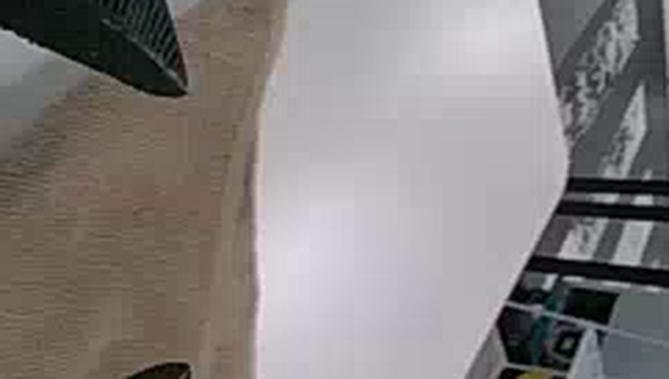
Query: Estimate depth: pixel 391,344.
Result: about 43.3 centimetres
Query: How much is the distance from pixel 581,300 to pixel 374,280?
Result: about 236.5 centimetres
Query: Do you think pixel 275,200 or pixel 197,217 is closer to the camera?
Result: pixel 197,217
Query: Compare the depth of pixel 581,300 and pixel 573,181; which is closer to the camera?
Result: pixel 573,181
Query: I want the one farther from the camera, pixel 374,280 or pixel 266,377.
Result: pixel 374,280
